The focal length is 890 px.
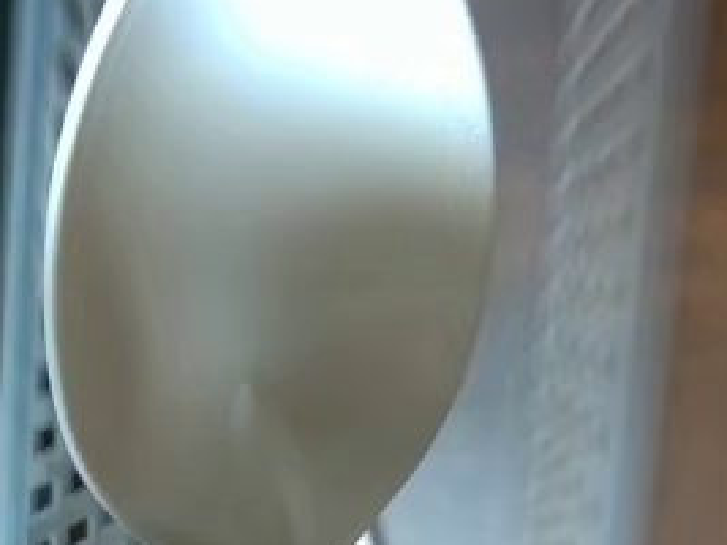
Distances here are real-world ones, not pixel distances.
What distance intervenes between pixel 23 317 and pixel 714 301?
180mm

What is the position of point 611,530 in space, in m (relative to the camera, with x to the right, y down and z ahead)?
(0.069, 0.072, 0.252)

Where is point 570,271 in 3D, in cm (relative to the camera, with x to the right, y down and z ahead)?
(5.6, 0.0, 25.4)

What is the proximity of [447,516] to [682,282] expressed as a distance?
91 millimetres

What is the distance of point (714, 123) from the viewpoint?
25.1 cm

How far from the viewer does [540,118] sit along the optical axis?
254mm

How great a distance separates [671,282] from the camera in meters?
0.252

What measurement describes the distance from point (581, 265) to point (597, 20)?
66 mm

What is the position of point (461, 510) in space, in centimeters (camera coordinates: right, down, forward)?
(2.8, 6.9, 25.4)

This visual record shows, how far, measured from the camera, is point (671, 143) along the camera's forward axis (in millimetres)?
253

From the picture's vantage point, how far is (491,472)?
25.3 centimetres

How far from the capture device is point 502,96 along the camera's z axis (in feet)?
0.836

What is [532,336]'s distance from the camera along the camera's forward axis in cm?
25.3

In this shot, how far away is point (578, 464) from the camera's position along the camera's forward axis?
0.253 meters

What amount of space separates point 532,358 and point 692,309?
0.044m

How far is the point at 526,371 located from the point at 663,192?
2.37 inches

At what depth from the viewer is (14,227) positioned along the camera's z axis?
0.185 metres
